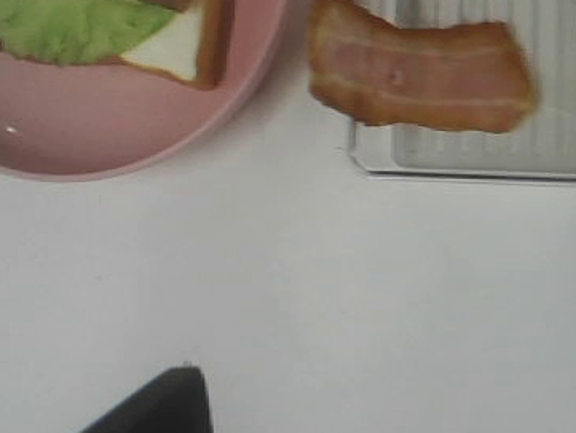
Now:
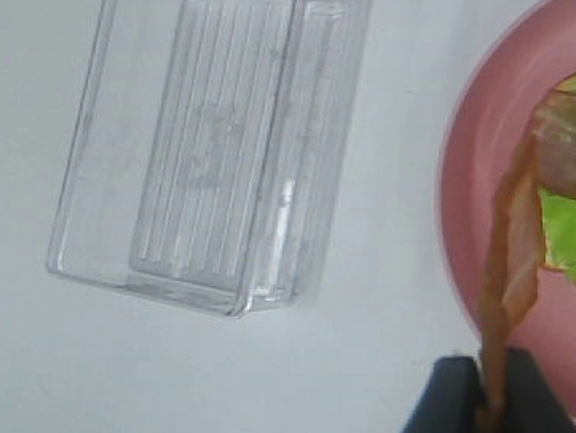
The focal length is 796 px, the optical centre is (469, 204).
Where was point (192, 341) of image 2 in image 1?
out of view
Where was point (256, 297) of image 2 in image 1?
out of view
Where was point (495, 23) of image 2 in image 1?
out of view
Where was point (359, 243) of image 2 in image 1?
out of view
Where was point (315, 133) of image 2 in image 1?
out of view
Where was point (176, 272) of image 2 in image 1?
out of view
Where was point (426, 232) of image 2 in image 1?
out of view
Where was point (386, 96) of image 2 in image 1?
out of view
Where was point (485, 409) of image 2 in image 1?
on the gripper
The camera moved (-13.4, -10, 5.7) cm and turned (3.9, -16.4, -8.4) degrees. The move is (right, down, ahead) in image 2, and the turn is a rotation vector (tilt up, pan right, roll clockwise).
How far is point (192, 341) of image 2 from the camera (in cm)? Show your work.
In image 1: out of view, so can't triangulate
Depth by eye ≈ 45.0 cm
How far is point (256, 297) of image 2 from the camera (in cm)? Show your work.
In image 1: out of view, so can't triangulate
Depth by eye ≈ 42.5 cm
